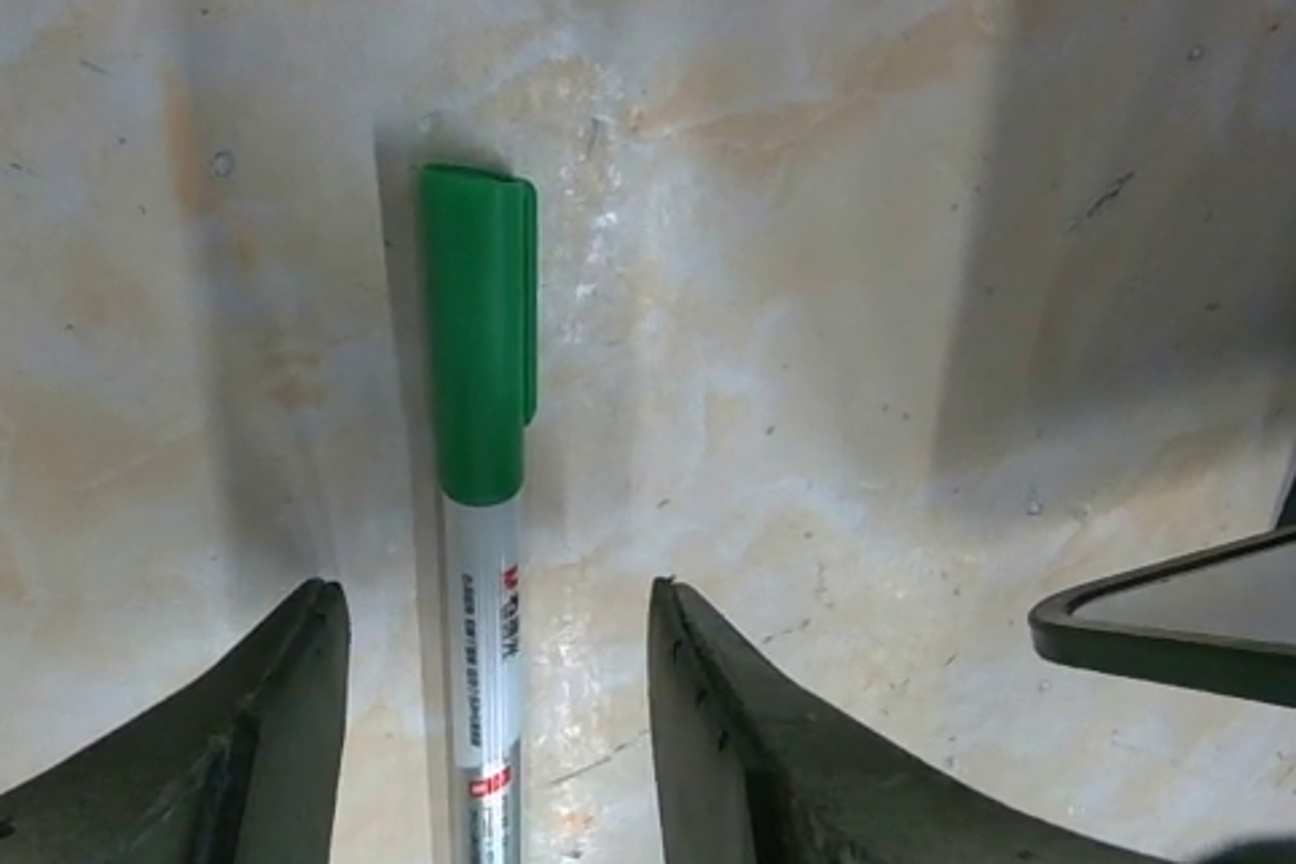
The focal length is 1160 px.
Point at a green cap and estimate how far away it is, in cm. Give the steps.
Location: (481, 207)
Opposite edges: (430, 335), (535, 335)
Apparent size = 535 - 430 = 105 px
True size ~ 1.2 cm
Distance from the camera = focal length * true size / apparent size = 1160 * 1.2 / 105 = 13.3 cm
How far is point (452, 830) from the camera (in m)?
0.19
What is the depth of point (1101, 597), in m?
0.17
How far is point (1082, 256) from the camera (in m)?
0.17
